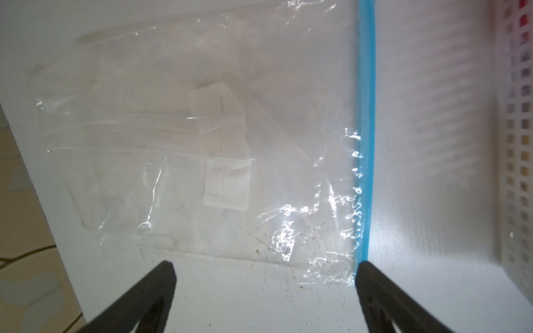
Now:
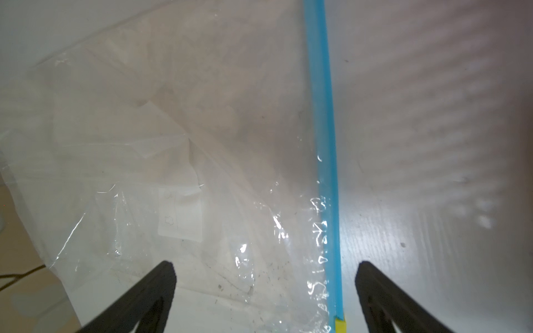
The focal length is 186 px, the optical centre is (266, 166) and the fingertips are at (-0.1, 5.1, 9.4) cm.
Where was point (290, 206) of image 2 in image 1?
[330, 177]
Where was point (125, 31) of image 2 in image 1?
[200, 23]
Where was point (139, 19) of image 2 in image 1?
[220, 14]
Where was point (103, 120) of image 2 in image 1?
[157, 97]
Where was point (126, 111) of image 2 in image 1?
[184, 90]
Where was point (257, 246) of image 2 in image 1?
[298, 212]
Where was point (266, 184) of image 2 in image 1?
[312, 159]
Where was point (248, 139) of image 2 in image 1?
[301, 122]
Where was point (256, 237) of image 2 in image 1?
[298, 204]
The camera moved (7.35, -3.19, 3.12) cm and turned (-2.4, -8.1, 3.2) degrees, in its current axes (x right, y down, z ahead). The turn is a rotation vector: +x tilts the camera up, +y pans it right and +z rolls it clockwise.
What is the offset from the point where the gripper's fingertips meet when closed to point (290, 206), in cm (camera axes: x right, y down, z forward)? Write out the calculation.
Same point in image 1: (330, 177)
Lens distortion: small
Corrected for the turn = (330, 177) rotated by (2.4, 8.1, -3.2) degrees = (361, 165)
Disparity in x = 361 − 290 = 71 px
Pixels from centre = 361 − 266 = 95 px
Depth = (focal length × move right − pixels from centre × move ahead) / disparity = (186 × 7.35 − 95 × 3.12) / 71 = (1367.1 − 296.4) / 71 = 1070.7 / 71 = 15.1 cm
Right of the camera ≈ 2.0 cm
Down from the camera ≈ 3.1 cm
Offset = (right, down, depth) − fingertips = (2.0, 3.1, 15.1) − (-0.1, 5.1, 9.4) = (2.1, -2.0, 5.7) cm
If I closed now, would that point be between the fingertips? no
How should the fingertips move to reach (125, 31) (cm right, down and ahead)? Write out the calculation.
Same point in image 1: (200, 23)
Lens distortion: small
Corrected for the turn = (200, 23) rotated by (2.4, 8.1, -3.2) degrees = (219, 20)
Disparity in x = 219 − 125 = 94 px
Pixels from centre = 219 − 266 = -47 px
Depth = (focal length × move right − pixels from centre × move ahead) / disparity = (186 × 7.35 − (-47) × 3.12) / 94 = (1367.1 − (-146.64)) / 94 = 1513.74 / 94 = 16.1 cm
Right of the camera ≈ -12.2 cm
Down from the camera ≈ -10.9 cm
Offset = (right, down, depth) − fingertips = (-12.2, -10.9, 16.1) − (-0.1, 5.1, 9.4) = (-12.1, -16.0, 6.7) cm
If I closed now, would that point be between the fingertips? no
